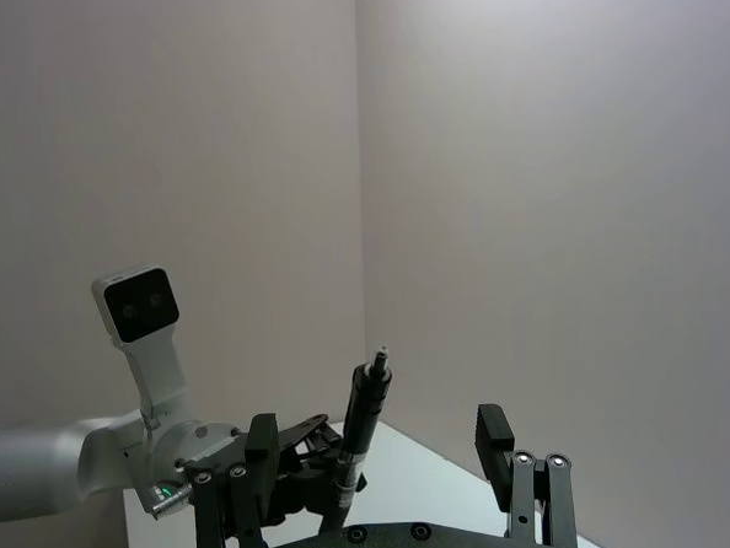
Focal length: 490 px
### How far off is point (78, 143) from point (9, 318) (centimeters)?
26.8 cm

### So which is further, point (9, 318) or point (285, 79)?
point (285, 79)

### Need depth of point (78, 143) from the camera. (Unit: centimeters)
69.2 cm

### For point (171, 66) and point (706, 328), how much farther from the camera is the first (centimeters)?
27.9 cm

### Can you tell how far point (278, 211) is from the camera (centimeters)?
84.8 cm

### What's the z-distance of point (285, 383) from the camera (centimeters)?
89.6 cm

